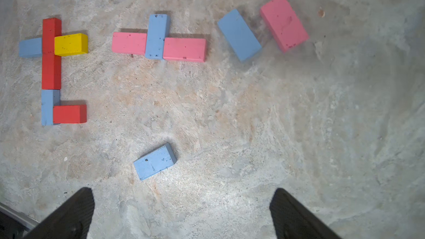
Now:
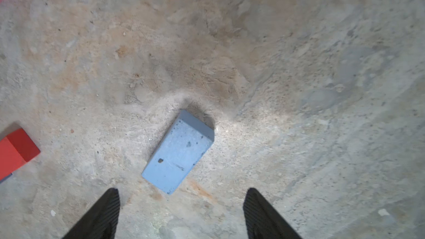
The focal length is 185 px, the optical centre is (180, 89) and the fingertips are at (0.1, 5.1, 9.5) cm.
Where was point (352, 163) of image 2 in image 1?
[227, 211]
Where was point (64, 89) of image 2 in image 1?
[121, 101]
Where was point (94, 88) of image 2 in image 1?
[135, 109]
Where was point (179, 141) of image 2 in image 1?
[160, 155]
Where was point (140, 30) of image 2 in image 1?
[169, 100]
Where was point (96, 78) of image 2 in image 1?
[139, 106]
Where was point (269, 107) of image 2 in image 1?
[203, 163]
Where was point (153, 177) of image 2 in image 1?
[138, 166]
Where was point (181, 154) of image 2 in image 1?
[157, 162]
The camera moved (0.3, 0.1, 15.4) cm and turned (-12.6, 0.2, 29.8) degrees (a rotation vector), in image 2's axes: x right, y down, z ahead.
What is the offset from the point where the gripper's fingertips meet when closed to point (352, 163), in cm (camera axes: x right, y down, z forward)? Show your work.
Same point in image 1: (227, 211)
Lens distortion: small, but non-square pixels can throw off triangulation
Depth by eye ≈ 12.5 cm
Right of the camera ≈ 11.7 cm
Down from the camera ≈ 4.6 cm
Offset = (right, down, depth) - fingertips = (11.7, 4.6, 12.5) - (0.1, 5.1, 9.5) = (11.6, -0.5, 3.0) cm
If I closed now, would that point be between the fingertips? no
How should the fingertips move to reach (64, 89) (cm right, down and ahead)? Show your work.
Same point in image 1: (121, 101)
Lens distortion: small
Corrected for the turn = (121, 101) rotated by (12.6, -0.2, -29.8) degrees = (124, 90)
Parallax in x = 124 - 64 = 60 px
Pixels from centre = 124 - 180 = -56 px
Depth = (focal length * move right - pixels from centre * move ahead) / parallax = (185 * 0.3 - (-56) * 15.4) / 60 = (55.5 - (-862.4)) / 60 = 917.9 / 60 = 15.3 cm
Right of the camera = (x - centre x) * depth / focal length = (64 - 180) * 15.3 / 185 = -9.6 cm
Down from the camera = (y - centre y) * depth / focal length = (89 - 89) * 15.3 / 185 = 0.0 cm
Offset = (right, down, depth) - fingertips = (-9.6, 0.0, 15.3) - (0.1, 5.1, 9.5) = (-9.7, -5.1, 5.8) cm
If I closed now, would that point be between the fingertips? no
